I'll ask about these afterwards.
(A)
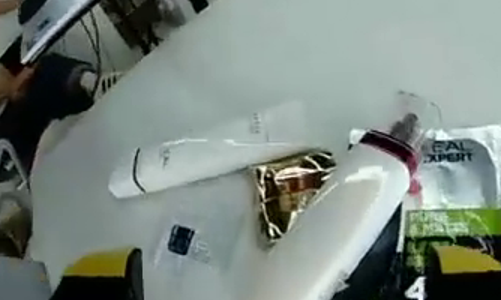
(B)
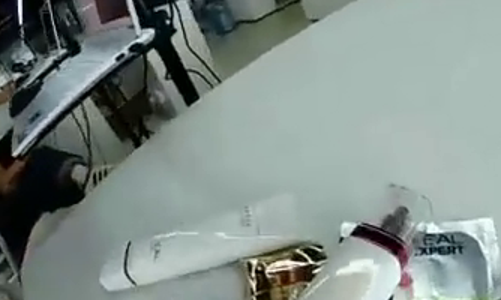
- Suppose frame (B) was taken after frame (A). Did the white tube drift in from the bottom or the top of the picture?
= the top
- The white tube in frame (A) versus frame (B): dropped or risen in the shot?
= risen
